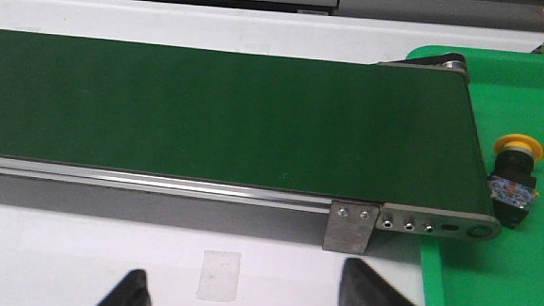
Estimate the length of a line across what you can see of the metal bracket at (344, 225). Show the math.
True span ≈ 3.3 cm
Endpoints: (328, 223), (371, 230)
Span in the image = sqrt((371 - 328)^2 + (230 - 223)^2) = 44 px
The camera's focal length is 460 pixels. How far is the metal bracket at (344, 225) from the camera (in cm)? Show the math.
Depth = focal length * true span / span in the image = 460 * 3.3 / 44 = 34.5 cm
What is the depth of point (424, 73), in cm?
40.3
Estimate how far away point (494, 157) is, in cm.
43.4
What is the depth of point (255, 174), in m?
0.34
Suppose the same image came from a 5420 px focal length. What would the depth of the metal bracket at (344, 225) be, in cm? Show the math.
Depth = focal length * true span / span in the image = 5420 * 3.3 / 44 = 406.5 cm
